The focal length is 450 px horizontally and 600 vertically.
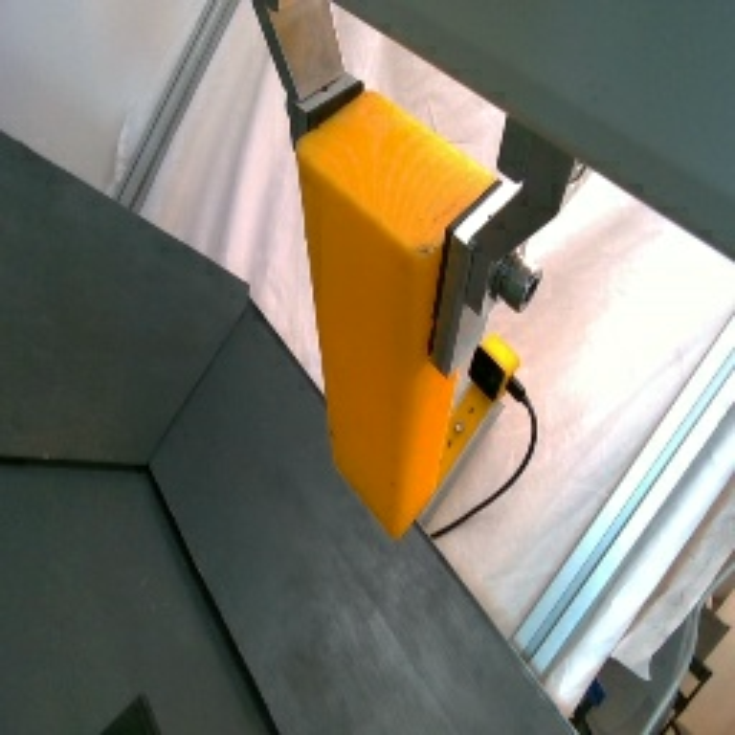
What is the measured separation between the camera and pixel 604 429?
1.663 feet

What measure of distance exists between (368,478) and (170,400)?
0.384 metres

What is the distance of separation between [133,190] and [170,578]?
70.8 cm

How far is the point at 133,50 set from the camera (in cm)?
87.3

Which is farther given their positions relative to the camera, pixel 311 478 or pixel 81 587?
pixel 311 478

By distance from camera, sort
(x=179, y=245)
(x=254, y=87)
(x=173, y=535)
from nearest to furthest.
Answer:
(x=173, y=535), (x=179, y=245), (x=254, y=87)

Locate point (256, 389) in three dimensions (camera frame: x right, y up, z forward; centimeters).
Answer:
(-12.6, -1.7, 55.7)

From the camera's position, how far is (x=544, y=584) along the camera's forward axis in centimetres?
50.7

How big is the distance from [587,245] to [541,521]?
0.260 metres

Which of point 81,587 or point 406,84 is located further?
point 406,84

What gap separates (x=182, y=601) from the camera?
0.409 meters

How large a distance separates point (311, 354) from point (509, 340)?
0.292m

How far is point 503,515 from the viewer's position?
1.775 ft

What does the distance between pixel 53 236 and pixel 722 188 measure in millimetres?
486

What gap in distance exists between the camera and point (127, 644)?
34.4cm

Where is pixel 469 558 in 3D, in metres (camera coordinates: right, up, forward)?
(0.135, -0.173, 0.549)

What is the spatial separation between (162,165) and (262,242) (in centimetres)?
29.8

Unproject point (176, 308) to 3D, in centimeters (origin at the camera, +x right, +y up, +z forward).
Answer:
(-21.4, 5.5, 52.7)

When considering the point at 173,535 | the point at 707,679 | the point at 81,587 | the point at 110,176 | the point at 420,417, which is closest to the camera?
the point at 420,417

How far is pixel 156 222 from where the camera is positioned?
2.990ft

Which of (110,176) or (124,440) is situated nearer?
(124,440)

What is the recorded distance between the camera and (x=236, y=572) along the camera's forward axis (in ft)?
1.435

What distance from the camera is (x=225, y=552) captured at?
44.7 cm
